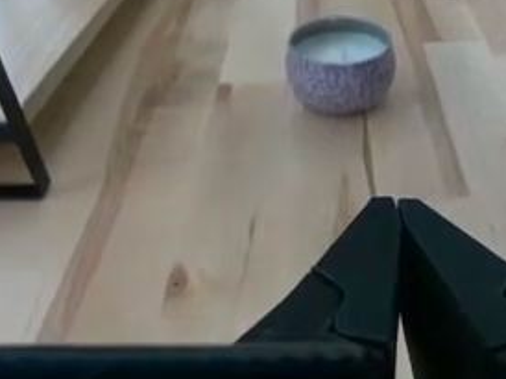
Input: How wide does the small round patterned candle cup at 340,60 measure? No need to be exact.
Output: The small round patterned candle cup at 340,60 is roughly 59 mm across.
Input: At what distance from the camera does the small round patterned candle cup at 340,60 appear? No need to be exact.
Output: The distance between the lens and the small round patterned candle cup at 340,60 is 345 mm.
